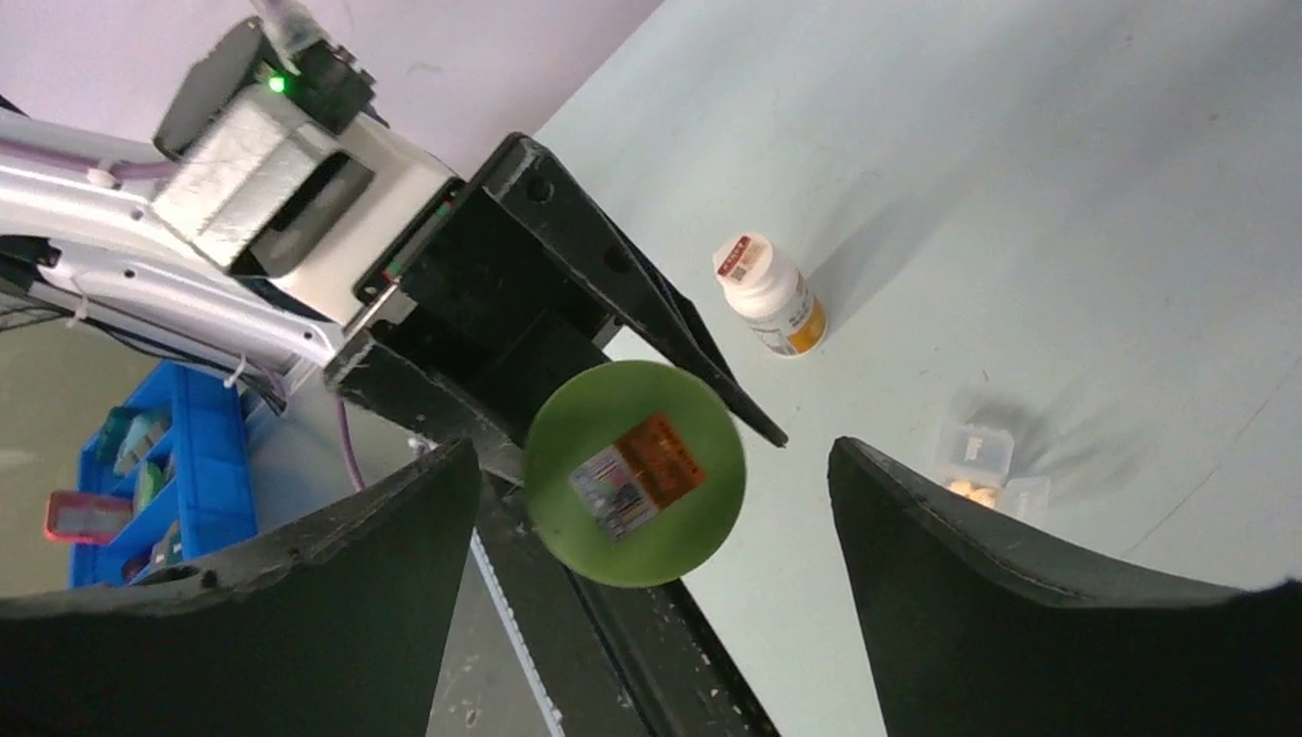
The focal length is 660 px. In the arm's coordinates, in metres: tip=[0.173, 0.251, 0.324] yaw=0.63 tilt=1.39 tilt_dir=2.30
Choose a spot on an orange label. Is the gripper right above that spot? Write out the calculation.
Orange label: pixel (667, 472)
Where the gripper would land: (654, 447)
Error right in the picture ~ 0.005 m
Error up in the picture ~ -0.007 m
Picture right, in the arm's axes = (cos(yaw), sin(yaw)) = (cos(0.63), sin(0.63)) = (0.808, 0.589)
Picture up, in the arm's axes = (-sin(yaw), cos(yaw)) = (-0.589, 0.808)
Move = error right * picture right + error up * picture up = 0.005 * (0.808, 0.589) + (-0.007) * (-0.589, 0.808) = (0.008, -0.003) m
Target = tip + move = (0.173, 0.251) + (0.008, -0.003) = (0.181, 0.248) m
Length of the move = sqrt(0.008**2 + (-0.003)**2) = 0.009 m
Lined up (within 0.02 m)? 0.009 < 0.02, so yes
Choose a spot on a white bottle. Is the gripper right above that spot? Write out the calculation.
White bottle: pixel (771, 298)
Where the gripper would land: (654, 447)
Error right in the picture ~ -0.036 m (measured in the arm's xy plane; from this camera angle, the point appears right of the landing spot)
Error up in the picture ~ 0.181 m
Picture right, in the arm's axes = (cos(yaw), sin(yaw)) = (cos(0.63), sin(0.63)) = (0.808, 0.589)
Picture up, in the arm's axes = (-sin(yaw), cos(yaw)) = (-0.589, 0.808)
Move = error right * picture right + error up * picture up = -0.036 * (0.808, 0.589) + 0.181 * (-0.589, 0.808) = (-0.136, 0.125) m
Target = tip + move = (0.173, 0.251) + (-0.136, 0.125) = (0.037, 0.376) m
Length of the move = sqrt((-0.136)**2 + 0.125**2) = 0.185 m
Lined up (within 0.02 m)? 0.185 >= 0.02, so no
